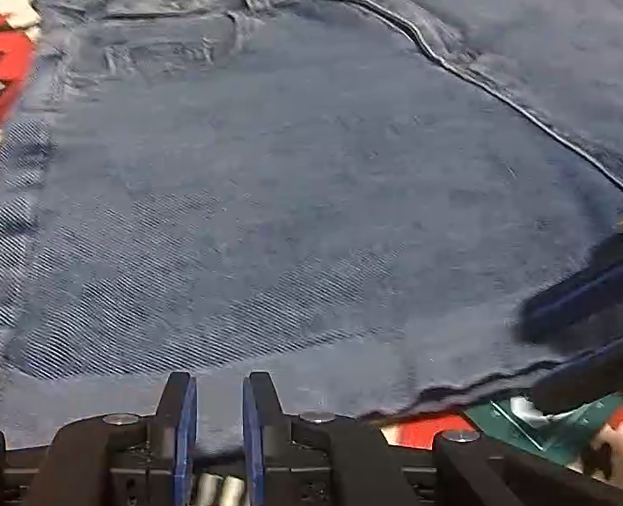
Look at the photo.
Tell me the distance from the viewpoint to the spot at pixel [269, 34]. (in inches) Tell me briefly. 14.4 inches, roughly.
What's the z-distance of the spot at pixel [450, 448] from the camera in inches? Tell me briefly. It's about 3.7 inches away.
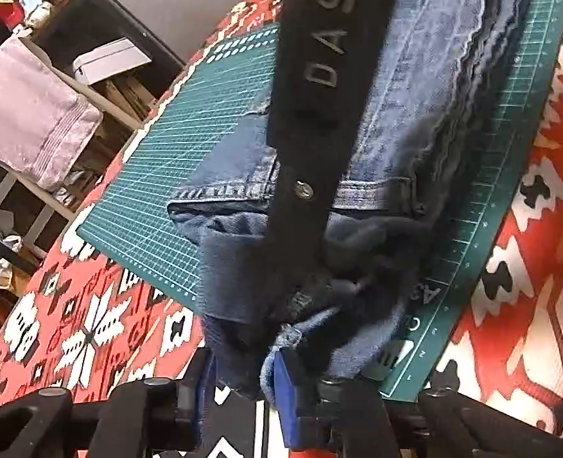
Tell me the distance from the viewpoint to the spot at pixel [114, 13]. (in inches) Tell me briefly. 61.3 inches, roughly.
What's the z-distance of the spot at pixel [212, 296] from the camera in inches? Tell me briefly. It's about 6.7 inches away.
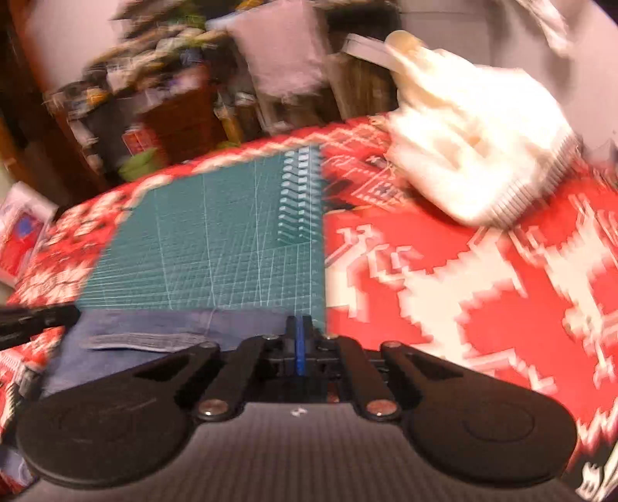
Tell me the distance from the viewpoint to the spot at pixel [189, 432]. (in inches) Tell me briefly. 1.8 inches, roughly.
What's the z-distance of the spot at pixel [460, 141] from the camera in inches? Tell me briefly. It's about 7.2 inches away.
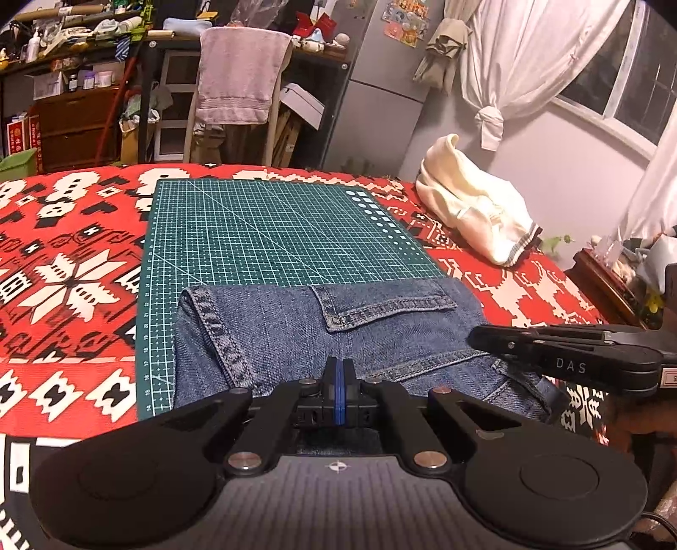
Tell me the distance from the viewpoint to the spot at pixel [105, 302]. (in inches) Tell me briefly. 7.4 inches, roughly.
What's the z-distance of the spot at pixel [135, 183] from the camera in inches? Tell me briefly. It's about 12.6 inches away.
